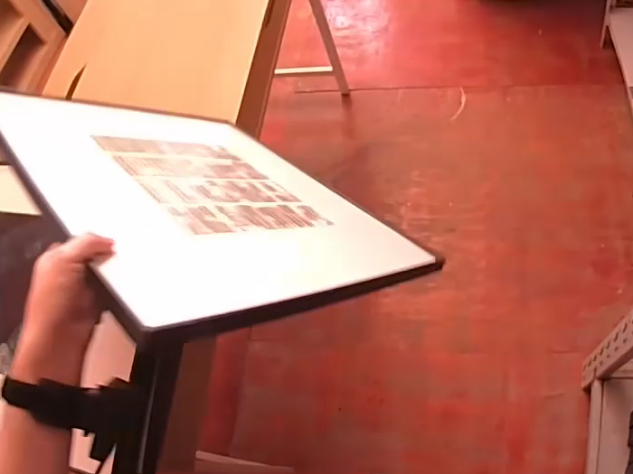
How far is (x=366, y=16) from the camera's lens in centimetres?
203.9

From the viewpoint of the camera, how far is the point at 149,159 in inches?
26.69

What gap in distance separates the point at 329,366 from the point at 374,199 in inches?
20.96

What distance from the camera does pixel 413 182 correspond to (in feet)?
5.602

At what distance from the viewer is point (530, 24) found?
182.9cm

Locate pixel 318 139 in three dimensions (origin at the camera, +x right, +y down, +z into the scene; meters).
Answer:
(0.007, -0.330, 1.868)

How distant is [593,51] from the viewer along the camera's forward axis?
5.609ft

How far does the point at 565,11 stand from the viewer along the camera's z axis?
6.035ft

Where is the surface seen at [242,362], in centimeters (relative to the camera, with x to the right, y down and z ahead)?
(-21.4, 36.9, 159.1)

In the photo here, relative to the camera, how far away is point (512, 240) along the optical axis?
1555 mm

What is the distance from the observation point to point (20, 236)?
869mm

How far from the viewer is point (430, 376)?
1.415 meters

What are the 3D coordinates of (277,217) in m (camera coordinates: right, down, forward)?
(-0.048, -0.024, 0.674)
